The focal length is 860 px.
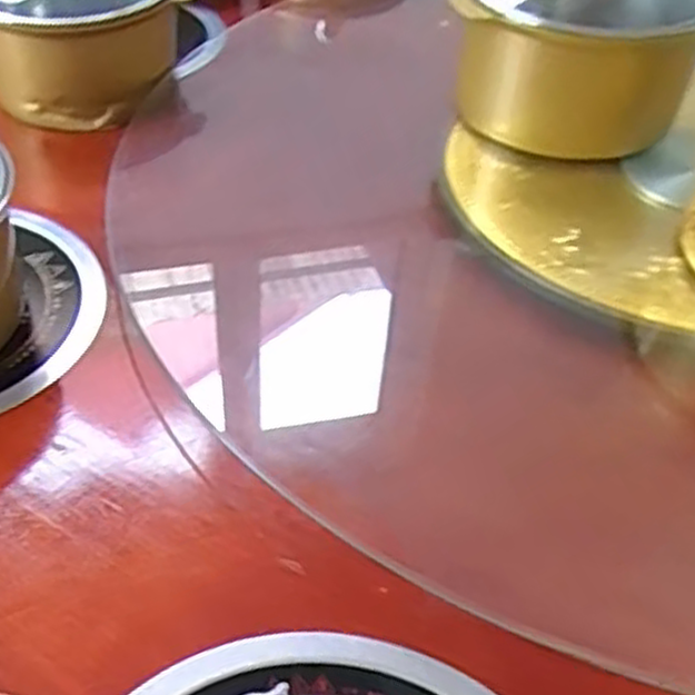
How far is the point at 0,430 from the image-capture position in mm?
432

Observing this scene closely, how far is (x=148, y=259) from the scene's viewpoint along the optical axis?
1.724 meters

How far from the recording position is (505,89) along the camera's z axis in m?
0.637

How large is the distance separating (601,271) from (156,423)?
0.911ft

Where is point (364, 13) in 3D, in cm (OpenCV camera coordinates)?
(1.2, -34.1, 95.1)

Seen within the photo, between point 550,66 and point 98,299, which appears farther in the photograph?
point 550,66

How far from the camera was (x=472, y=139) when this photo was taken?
2.125 feet

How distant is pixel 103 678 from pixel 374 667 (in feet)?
0.373

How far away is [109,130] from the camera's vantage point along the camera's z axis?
658mm

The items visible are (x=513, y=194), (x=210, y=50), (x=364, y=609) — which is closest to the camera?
(x=364, y=609)

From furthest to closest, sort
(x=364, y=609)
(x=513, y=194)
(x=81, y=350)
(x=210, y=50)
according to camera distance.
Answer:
(x=210, y=50) > (x=513, y=194) > (x=81, y=350) > (x=364, y=609)

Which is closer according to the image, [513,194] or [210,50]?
[513,194]

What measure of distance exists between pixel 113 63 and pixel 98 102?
35 millimetres

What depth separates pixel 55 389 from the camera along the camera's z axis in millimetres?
456

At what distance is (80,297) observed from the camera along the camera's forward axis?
0.511m

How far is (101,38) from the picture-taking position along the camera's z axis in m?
0.626

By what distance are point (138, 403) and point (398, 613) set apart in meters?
0.179

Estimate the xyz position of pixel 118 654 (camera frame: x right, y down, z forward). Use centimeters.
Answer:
(-9.7, 13.0, 34.3)

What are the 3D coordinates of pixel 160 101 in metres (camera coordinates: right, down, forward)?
(-0.150, -0.192, 0.693)

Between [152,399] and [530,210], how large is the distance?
11.06 inches

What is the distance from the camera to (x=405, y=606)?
0.378 meters

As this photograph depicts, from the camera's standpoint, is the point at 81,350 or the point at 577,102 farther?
the point at 577,102

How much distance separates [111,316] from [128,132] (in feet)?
0.621
